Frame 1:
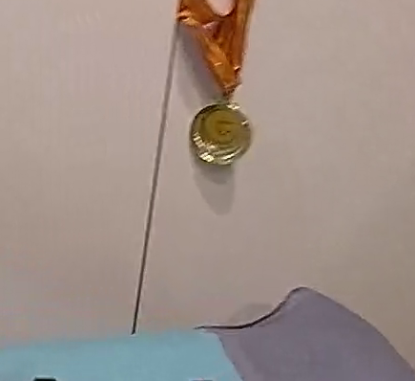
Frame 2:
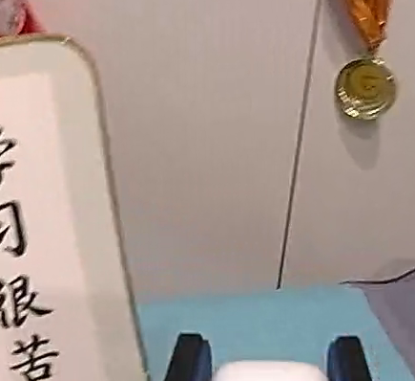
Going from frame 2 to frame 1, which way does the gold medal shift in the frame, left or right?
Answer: Left.
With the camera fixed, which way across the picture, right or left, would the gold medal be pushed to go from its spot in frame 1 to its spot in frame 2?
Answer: Right.
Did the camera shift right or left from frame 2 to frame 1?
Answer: Right.
